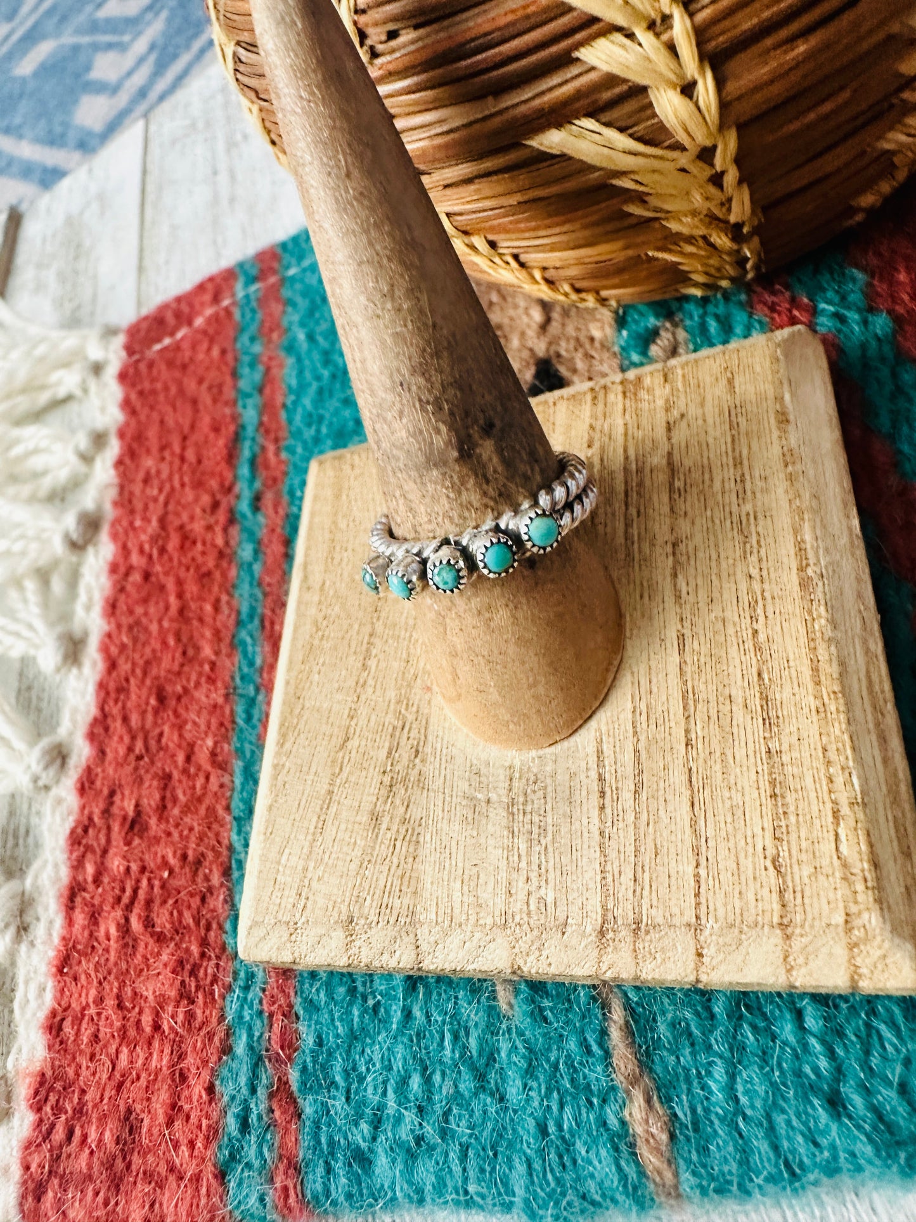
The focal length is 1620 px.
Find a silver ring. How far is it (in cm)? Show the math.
Location: (480, 541)
Edge pixels: (366, 585), (598, 495)
Span in the image = √((598 - 366)² + (585 - 495)²) = 249 px
Physical span ≈ 2.1 cm
Depth = focal length · physical span / span in the image = 1620 · 2.1 / 249 = 13.7 cm
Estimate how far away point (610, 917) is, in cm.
13.8
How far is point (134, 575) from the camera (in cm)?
19.8
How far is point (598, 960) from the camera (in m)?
0.14
